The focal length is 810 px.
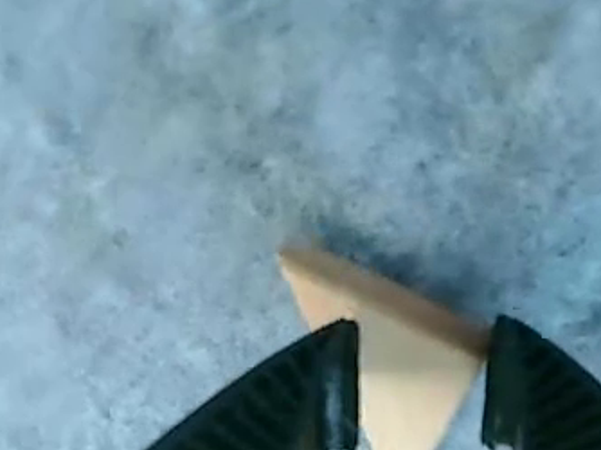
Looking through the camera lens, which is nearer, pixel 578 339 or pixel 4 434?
pixel 578 339

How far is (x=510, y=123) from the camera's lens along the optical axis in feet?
0.369

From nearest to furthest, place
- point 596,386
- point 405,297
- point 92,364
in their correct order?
point 596,386, point 405,297, point 92,364

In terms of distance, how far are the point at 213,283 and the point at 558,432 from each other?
0.204 ft

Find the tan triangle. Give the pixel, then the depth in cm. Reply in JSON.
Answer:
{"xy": [403, 368], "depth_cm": 12.2}

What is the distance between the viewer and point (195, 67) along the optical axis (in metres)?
0.122

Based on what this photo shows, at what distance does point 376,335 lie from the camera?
0.402ft

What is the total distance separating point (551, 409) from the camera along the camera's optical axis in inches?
3.97

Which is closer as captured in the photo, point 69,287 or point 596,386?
point 596,386

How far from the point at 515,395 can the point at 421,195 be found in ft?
0.107

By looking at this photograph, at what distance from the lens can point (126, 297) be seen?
0.466 feet

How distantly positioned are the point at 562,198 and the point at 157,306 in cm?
6.9

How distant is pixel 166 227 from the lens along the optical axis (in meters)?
0.134

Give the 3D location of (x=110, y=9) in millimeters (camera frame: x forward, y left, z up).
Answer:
(122, 27, 31)

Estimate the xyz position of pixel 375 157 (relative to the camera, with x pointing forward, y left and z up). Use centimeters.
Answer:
(12.0, -1.1, 1.0)

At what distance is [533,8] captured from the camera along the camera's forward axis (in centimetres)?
10.5

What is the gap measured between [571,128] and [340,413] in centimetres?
5.1

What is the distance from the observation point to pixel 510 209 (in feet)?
0.385
